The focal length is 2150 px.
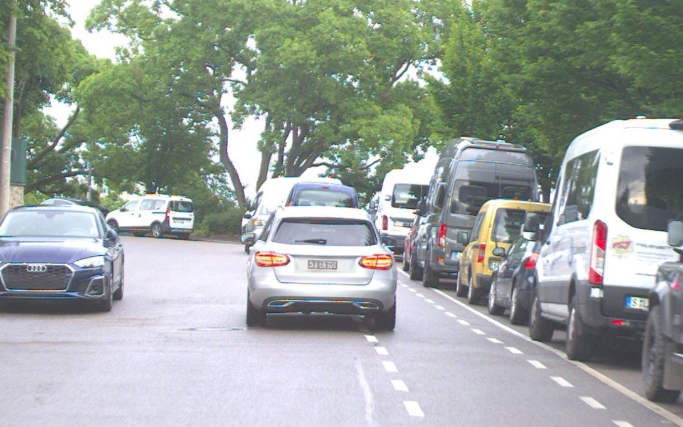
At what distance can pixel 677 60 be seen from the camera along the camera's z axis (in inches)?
909

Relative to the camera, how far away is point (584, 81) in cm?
3086

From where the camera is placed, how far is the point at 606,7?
81.4 feet

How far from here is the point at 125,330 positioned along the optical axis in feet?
79.6

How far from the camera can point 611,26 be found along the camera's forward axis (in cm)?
2446

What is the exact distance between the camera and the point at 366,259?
24403mm

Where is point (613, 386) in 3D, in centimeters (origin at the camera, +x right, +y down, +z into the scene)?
(243, 154, 1912)

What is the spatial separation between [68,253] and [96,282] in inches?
20.8

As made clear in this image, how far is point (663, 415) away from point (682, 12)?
9503mm

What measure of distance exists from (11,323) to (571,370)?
7376mm

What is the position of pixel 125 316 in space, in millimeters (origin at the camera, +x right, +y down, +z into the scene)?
(-2720, 1287, 27163)

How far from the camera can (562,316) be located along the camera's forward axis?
25.1m

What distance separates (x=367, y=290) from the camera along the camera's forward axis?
24.3 meters

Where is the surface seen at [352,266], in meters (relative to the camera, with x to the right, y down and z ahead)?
(0.13, 0.60, 24.34)

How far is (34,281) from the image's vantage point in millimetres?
27743

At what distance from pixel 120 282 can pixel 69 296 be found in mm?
684
